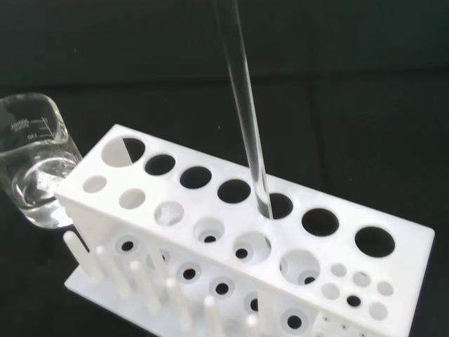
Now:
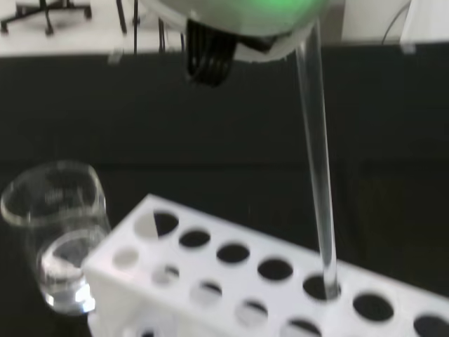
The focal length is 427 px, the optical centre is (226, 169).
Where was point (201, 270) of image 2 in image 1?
[165, 194]
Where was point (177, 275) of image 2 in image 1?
[143, 199]
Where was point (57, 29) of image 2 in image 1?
out of view
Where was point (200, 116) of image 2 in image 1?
[172, 30]
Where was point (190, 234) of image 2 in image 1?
[157, 159]
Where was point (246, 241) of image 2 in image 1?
[209, 166]
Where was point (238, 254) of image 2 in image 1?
[200, 178]
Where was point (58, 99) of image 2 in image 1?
[23, 12]
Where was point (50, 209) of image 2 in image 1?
[22, 135]
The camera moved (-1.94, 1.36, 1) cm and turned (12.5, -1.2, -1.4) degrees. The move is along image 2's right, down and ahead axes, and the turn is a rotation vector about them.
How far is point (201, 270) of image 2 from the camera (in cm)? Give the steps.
Match in image 1: (165, 194)
Lens distortion: small
Without the rotation = (165, 194) rotated by (-12.5, 1.2, 1.4) degrees = (170, 289)
Disparity in x = 170 − 201 = -31 px
Pixels from centre = 170 − 226 = -56 px
Depth = (focal length × move right − pixels from centre × move ahead) ÷ disparity = (427 × (-1.94) − (-56) × 1) ÷ (-31) = (-828.38 − (-56)) ÷ (-31) = -772.38 ÷ (-31) = 24.9 cm
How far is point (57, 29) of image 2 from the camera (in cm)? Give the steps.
Match in image 1: out of view, so can't triangulate
Depth ≈ 299.9 cm
